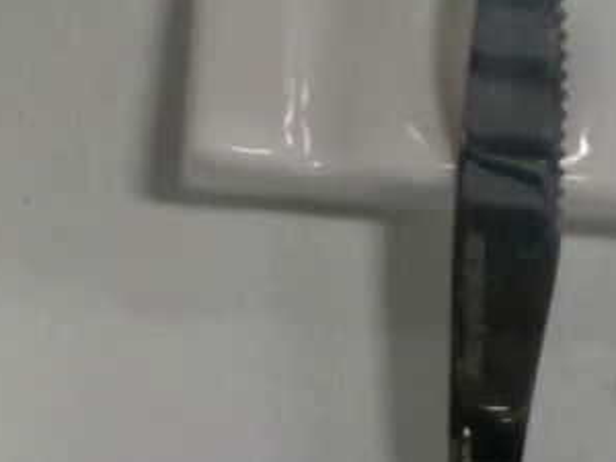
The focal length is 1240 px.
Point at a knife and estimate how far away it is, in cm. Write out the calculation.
Position in the image: (495, 345)
Opposite edges: (453, 274), (556, 278)
Size in the image = sqrt((556 - 453)^2 + (278 - 274)^2) = 103 px
Physical size ≈ 1.7 cm
Depth = focal length * physical size / size in the image = 1240 * 1.7 / 103 = 20.5 cm
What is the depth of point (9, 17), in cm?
21.1
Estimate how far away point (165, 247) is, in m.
0.211
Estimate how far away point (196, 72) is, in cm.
20.1
